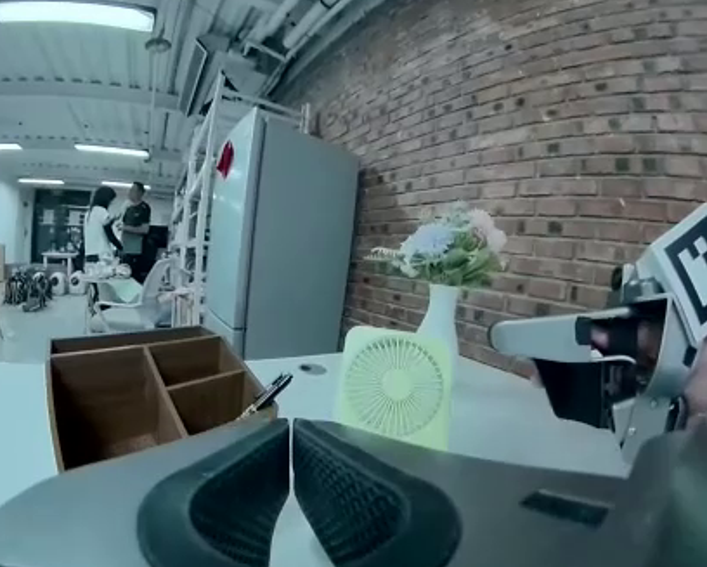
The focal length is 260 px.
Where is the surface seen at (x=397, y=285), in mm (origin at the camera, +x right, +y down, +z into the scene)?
(182, 7, 1100)

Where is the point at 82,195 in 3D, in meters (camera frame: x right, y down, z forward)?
(-4.271, -1.537, 2.716)

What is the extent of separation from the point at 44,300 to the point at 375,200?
4171mm

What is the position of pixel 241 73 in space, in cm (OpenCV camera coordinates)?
(-81.1, -174.3, 168.5)

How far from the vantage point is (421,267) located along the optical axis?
481mm

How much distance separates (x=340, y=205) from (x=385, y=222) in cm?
21.0

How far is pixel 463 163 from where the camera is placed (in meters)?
0.894

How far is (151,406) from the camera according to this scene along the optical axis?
19.6 cm

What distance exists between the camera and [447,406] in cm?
28.9

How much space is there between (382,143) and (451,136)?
35.0cm

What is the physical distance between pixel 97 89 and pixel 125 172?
176.7 cm

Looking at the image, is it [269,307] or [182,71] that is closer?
[269,307]

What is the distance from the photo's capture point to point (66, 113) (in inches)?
68.90

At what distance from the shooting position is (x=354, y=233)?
129.5 centimetres

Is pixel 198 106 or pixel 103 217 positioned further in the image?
pixel 198 106

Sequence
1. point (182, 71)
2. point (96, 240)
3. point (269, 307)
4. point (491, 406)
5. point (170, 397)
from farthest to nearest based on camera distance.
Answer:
point (182, 71) > point (96, 240) > point (269, 307) > point (491, 406) > point (170, 397)

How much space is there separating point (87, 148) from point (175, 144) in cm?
137.6

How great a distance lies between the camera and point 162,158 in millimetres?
3205

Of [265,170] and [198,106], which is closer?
[265,170]

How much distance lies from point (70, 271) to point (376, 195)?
4.854 meters

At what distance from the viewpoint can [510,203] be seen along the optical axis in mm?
786

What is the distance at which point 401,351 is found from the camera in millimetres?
315

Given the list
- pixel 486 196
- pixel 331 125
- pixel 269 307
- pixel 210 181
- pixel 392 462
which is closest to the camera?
pixel 392 462
